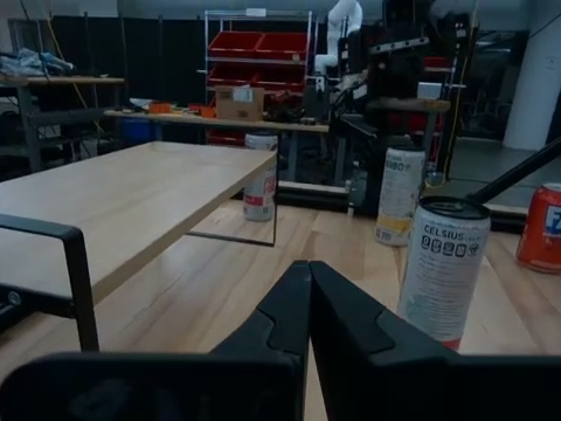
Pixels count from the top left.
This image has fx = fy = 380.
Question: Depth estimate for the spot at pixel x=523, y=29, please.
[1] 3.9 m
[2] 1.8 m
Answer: [1]

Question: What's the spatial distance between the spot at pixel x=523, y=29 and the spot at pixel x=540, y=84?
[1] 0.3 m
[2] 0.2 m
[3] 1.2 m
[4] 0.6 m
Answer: [4]

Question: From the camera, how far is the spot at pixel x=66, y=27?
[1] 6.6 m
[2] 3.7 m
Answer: [2]

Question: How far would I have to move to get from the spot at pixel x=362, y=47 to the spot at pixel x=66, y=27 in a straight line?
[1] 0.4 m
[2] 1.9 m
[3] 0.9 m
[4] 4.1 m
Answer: [4]

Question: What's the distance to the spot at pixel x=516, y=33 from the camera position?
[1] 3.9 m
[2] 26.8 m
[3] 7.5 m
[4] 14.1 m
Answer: [1]

